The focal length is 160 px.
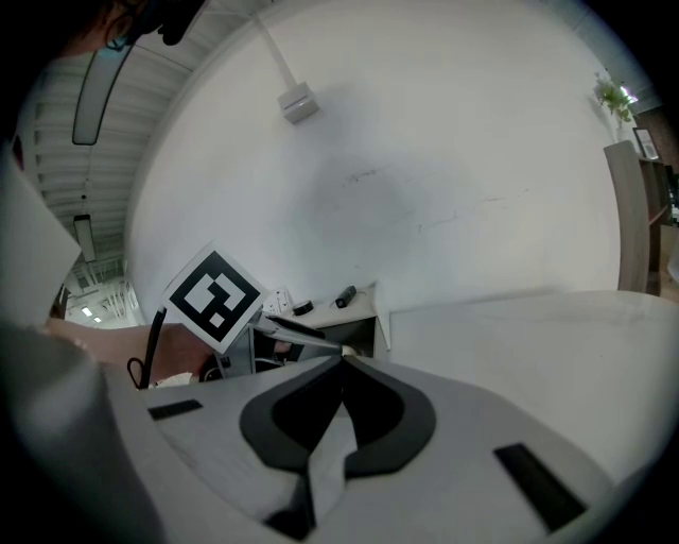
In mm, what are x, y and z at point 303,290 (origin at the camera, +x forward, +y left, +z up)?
(415, 99, -44)

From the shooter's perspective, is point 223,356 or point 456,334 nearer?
point 223,356

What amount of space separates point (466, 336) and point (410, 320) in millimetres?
119

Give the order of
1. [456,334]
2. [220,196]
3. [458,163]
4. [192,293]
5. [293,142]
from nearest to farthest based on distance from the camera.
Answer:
1. [192,293]
2. [456,334]
3. [458,163]
4. [293,142]
5. [220,196]

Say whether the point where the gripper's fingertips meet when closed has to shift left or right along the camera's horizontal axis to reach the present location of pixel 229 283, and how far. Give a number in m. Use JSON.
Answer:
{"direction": "left", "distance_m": 0.079}

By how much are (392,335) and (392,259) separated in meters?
0.155

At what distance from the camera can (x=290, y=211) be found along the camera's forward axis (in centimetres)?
37.4

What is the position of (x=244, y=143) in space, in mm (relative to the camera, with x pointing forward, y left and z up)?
(363, 294, 394)

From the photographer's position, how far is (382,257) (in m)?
0.339

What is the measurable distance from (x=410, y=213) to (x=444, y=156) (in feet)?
0.472

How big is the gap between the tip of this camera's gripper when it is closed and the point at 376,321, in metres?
0.123

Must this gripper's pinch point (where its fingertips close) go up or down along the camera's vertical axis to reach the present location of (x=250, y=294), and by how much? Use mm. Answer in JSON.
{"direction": "up", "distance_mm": 36}

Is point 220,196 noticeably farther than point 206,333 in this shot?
Yes

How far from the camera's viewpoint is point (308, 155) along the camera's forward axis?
32.7 cm

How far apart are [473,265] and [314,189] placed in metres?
0.391

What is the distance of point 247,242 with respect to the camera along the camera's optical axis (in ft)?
1.421

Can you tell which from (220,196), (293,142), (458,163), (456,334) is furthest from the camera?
(220,196)

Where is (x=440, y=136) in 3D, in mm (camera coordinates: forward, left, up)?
(241, -207, 286)

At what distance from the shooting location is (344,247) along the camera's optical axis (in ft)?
1.172

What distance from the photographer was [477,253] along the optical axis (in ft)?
0.908

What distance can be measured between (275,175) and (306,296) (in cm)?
33.0

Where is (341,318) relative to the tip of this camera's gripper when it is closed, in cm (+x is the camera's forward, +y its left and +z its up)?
(15.0, -0.6, -1.9)

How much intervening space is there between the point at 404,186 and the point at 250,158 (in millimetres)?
427

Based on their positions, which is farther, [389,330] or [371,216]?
[371,216]

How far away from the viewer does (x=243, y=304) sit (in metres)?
0.113

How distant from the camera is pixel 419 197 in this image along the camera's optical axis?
288mm

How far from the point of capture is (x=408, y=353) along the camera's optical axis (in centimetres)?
21.7
